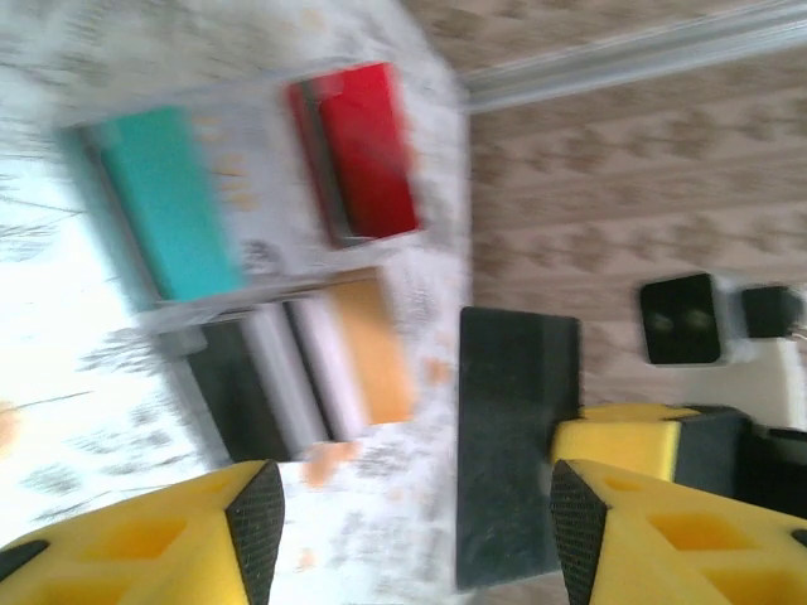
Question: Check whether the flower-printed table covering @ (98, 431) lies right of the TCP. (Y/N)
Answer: N

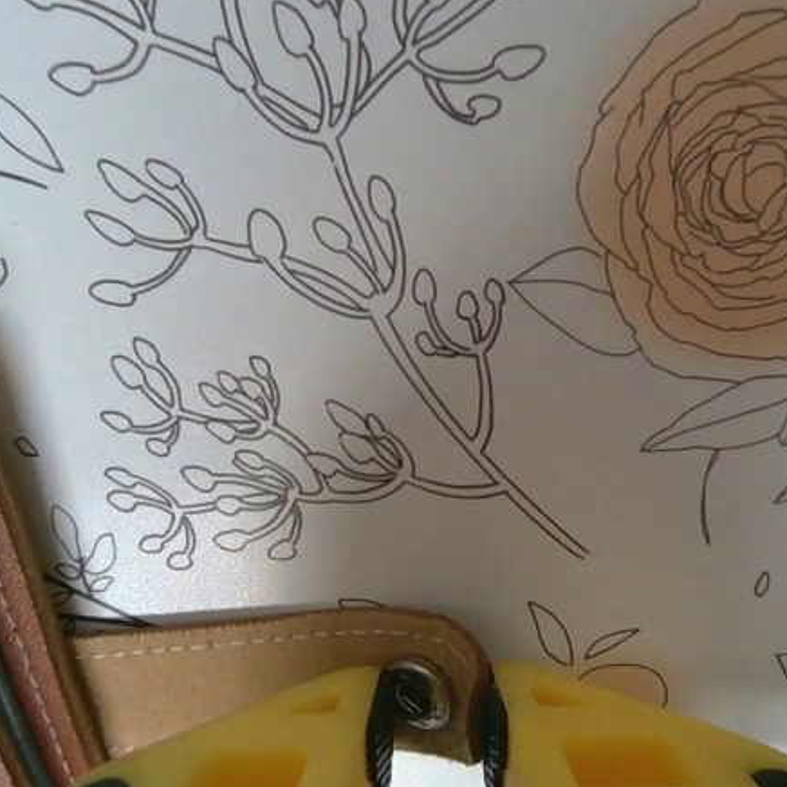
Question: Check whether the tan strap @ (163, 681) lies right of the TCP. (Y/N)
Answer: N

